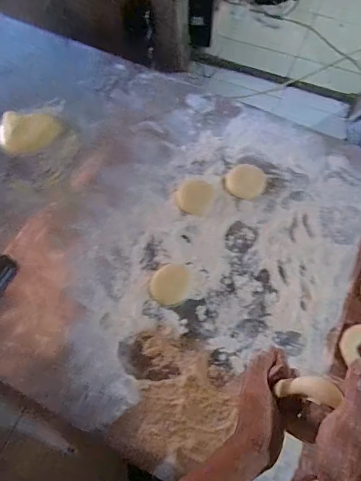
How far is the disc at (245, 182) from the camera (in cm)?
64.4
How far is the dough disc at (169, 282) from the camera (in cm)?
56.6
